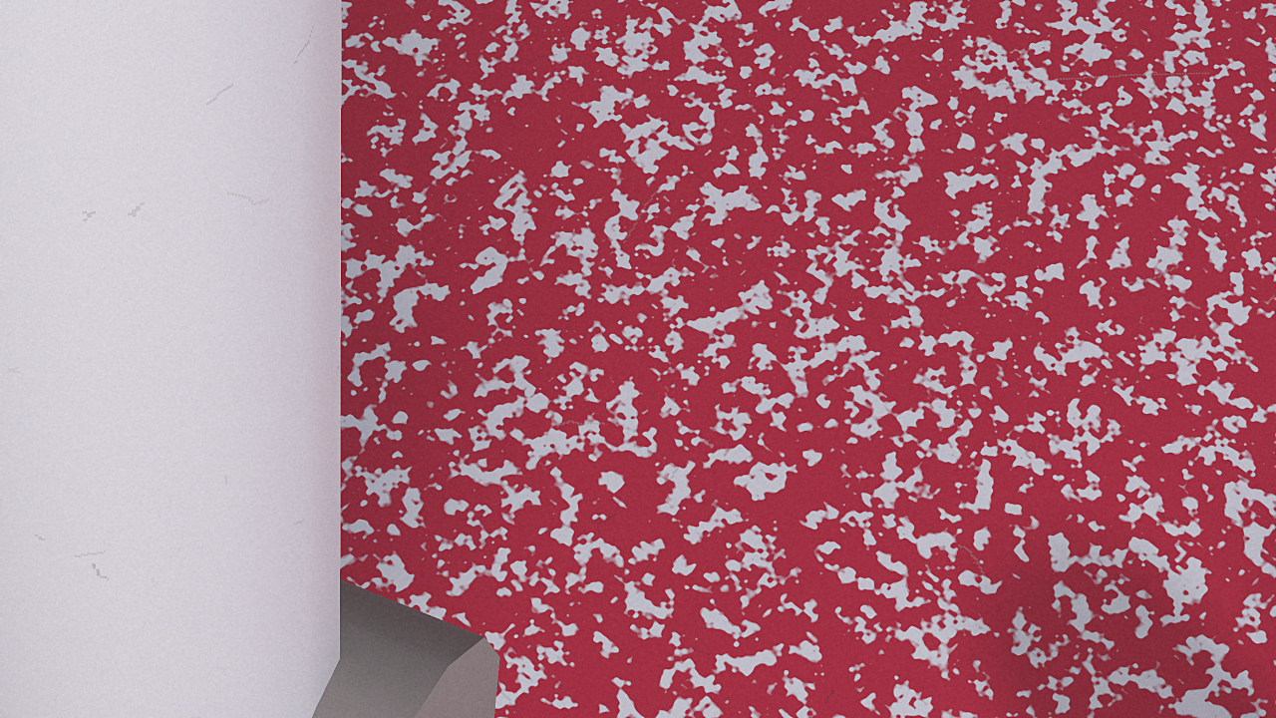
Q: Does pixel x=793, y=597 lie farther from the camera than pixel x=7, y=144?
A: Yep
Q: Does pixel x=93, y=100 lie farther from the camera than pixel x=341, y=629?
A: Nope
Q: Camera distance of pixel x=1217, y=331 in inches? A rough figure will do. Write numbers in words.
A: Twenty-seven inches
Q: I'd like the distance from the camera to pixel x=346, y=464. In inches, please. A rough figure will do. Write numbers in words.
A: Twenty-six inches
